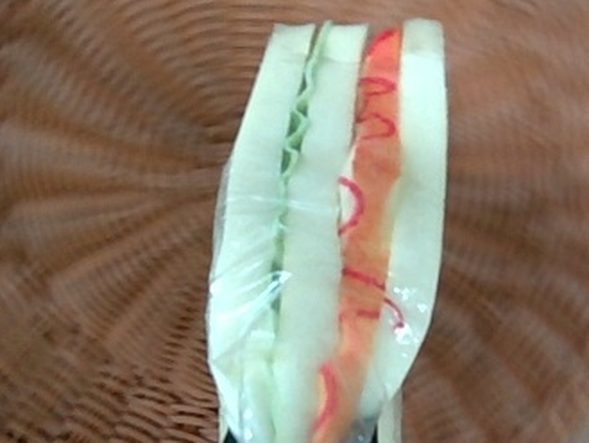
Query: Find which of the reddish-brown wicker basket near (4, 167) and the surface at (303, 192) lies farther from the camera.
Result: The reddish-brown wicker basket near (4, 167)
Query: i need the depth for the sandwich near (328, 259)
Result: 5.3 inches
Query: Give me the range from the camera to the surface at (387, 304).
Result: 5.2 inches
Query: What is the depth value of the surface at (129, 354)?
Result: 11.9 inches
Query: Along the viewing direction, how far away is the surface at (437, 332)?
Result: 10.9 inches
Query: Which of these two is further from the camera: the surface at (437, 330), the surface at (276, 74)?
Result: The surface at (437, 330)
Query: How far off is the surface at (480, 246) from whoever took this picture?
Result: 10.5 inches
